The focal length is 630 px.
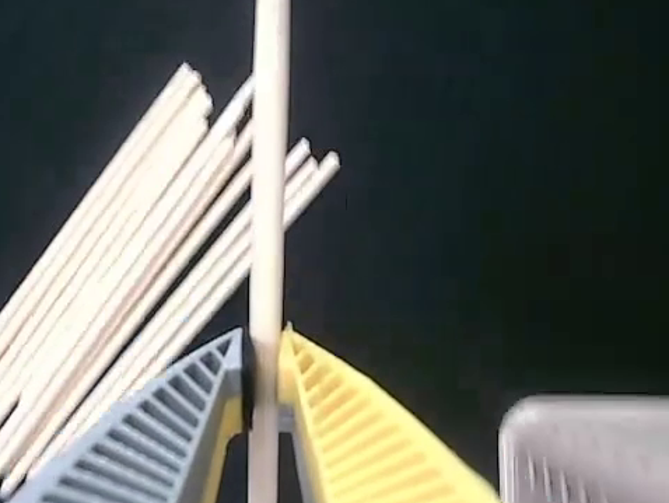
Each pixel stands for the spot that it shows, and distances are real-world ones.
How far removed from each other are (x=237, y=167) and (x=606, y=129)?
0.167 m

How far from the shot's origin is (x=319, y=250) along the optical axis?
0.937ft

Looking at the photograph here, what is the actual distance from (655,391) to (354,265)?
0.141 metres

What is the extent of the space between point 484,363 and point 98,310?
172 mm

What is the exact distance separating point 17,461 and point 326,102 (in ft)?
0.691

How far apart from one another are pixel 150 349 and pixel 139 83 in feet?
0.399

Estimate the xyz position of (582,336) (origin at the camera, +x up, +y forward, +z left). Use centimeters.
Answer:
(-3.7, 28.9, -10.8)

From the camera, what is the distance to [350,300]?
0.934ft

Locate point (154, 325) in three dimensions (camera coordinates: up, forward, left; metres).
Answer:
(-0.033, 0.277, 0.080)

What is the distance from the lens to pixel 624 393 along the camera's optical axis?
28.9cm

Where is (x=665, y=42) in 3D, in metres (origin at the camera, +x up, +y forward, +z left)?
(0.095, 0.303, -0.150)

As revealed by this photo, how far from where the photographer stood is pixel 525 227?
291 millimetres

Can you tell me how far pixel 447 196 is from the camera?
0.290 m

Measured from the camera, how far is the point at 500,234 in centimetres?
29.0

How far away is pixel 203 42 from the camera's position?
0.953ft

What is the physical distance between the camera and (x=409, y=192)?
29.0 centimetres

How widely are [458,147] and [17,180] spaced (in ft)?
0.660

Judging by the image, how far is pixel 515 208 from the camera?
29.2 cm
